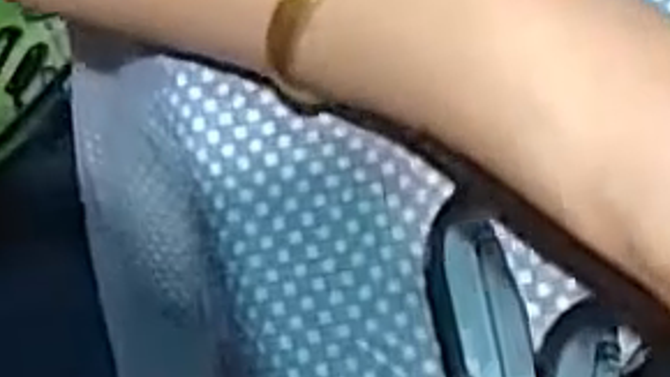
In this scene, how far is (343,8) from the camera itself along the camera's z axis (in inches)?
10.37

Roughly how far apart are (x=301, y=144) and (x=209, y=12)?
1.60 inches

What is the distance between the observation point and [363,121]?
32.0cm

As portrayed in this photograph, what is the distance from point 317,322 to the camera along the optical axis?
306 millimetres

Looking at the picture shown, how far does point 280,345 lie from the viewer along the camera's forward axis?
12.03 inches

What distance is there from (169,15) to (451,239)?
8.2 centimetres

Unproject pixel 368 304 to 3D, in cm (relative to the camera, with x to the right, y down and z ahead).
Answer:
(0.8, 2.7, 30.7)

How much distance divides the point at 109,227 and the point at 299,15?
7.65 inches

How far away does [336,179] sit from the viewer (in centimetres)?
31.6

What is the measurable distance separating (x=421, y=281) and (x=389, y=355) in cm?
1.9

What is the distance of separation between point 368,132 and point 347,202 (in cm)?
1.8

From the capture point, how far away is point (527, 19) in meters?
0.245

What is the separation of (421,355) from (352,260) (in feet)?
0.089

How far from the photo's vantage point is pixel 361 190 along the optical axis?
0.315 m

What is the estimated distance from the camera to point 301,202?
0.314 meters

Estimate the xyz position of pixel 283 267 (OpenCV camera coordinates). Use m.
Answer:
(-0.012, 0.018, 0.310)

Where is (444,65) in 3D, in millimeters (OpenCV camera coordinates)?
(20, -22, 249)

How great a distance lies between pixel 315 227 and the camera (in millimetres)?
313
